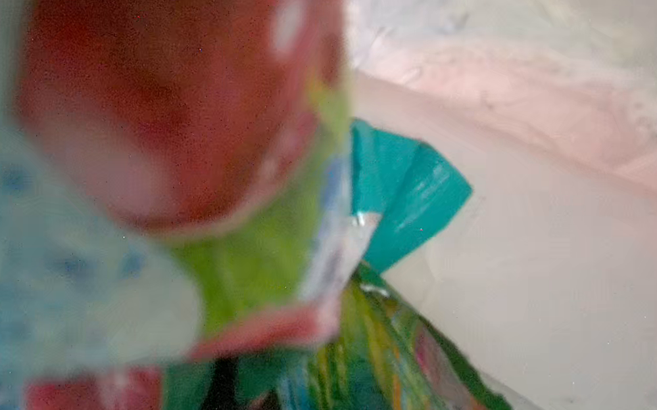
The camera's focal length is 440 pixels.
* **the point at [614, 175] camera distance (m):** 0.124
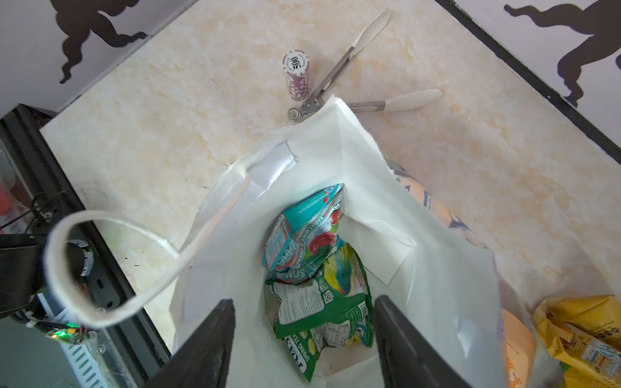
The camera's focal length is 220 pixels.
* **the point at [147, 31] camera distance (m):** 0.453
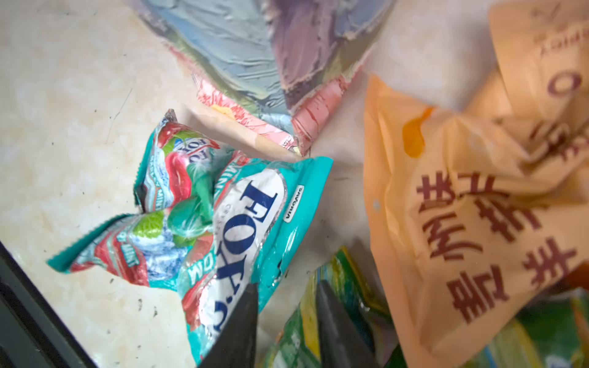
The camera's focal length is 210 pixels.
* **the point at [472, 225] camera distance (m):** 0.121
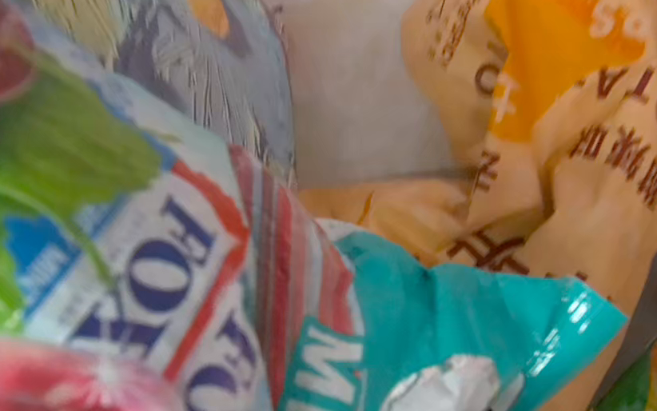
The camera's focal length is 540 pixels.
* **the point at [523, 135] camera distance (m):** 0.214
